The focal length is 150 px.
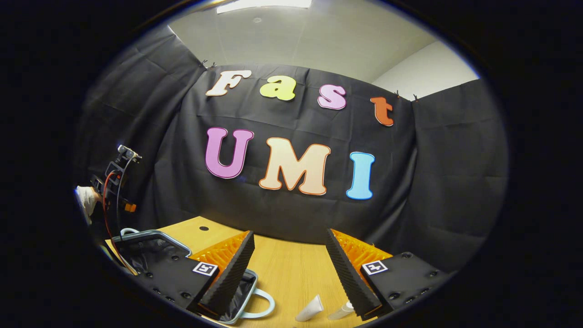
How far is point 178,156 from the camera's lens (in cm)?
75.4

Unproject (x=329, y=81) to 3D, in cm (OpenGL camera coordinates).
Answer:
(28.7, 74.7, -90.6)

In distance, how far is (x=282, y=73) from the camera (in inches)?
35.28

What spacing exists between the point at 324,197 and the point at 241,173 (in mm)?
487

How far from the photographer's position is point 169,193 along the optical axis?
27.92 inches

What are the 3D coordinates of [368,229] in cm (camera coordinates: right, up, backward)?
(49.7, -45.6, -77.0)

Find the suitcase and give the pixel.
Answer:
(150,248)

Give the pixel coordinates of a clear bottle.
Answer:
(340, 312)

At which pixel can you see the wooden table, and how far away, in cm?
(291, 273), 45.0 cm

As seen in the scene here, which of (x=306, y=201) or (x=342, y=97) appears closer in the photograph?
(x=306, y=201)

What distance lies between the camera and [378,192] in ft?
2.58

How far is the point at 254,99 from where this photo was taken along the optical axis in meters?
0.83

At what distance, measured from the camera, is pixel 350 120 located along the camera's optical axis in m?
0.86

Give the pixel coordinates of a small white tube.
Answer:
[310, 309]

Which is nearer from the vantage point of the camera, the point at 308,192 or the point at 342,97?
the point at 308,192

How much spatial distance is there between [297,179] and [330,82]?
0.87 meters

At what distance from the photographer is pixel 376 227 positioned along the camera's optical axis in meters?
0.79

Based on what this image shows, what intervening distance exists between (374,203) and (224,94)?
1.30m

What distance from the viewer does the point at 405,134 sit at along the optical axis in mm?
856

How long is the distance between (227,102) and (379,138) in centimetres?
106.1
